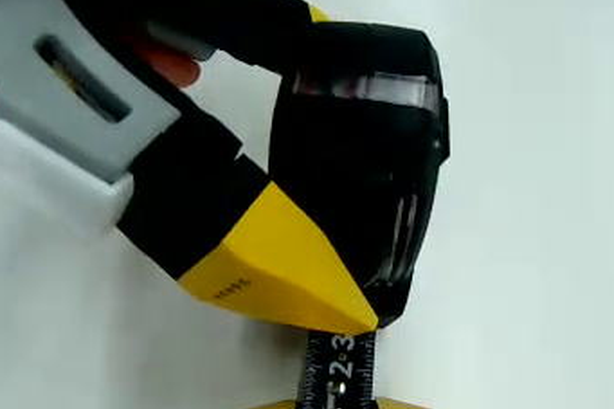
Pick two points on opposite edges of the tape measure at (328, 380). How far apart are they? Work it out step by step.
Physical span ≈ 2.2 cm
Opposite edges: (300, 378), (371, 383)
Apparent span = √((371 - 300)² + (383 - 378)²) = 71 px
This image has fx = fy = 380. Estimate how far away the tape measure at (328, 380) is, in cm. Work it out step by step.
Distance = focal length × physical span / apparent span = 380 × 2.2 / 71 = 11.8 cm
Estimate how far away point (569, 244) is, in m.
0.156
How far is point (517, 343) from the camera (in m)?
0.136
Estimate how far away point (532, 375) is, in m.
0.130
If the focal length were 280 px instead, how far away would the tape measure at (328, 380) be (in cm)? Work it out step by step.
Distance = focal length × physical span / apparent span = 280 × 2.2 / 71 = 8.7 cm
